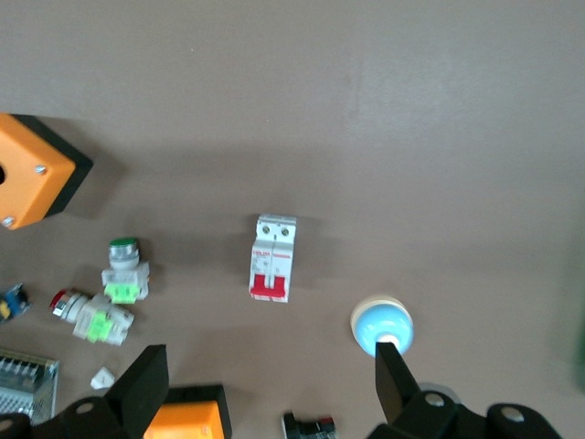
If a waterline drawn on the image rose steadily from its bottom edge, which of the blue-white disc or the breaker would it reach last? the breaker
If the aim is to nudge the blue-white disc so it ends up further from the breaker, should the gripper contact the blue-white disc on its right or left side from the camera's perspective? left
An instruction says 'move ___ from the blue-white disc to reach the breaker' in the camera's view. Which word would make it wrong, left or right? right
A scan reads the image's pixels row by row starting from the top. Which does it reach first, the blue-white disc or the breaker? the breaker
